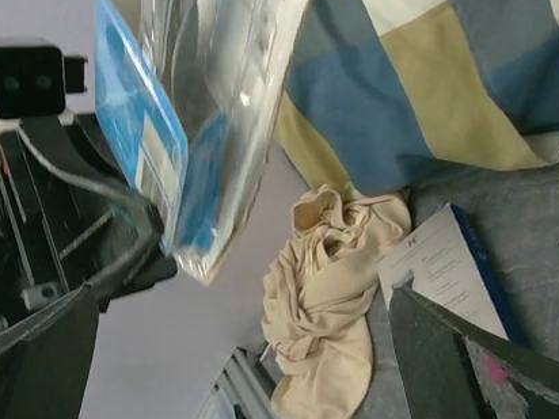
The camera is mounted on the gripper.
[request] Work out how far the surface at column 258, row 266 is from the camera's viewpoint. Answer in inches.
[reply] 34.5 inches.
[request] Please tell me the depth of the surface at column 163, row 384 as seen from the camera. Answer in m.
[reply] 0.858 meters.
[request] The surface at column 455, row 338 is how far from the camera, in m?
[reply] 0.106 meters.
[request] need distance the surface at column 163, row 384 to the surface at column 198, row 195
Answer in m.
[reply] 0.752 meters.
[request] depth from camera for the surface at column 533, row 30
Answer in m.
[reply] 0.429 meters.
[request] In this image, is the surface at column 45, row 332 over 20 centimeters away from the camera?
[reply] Nope.
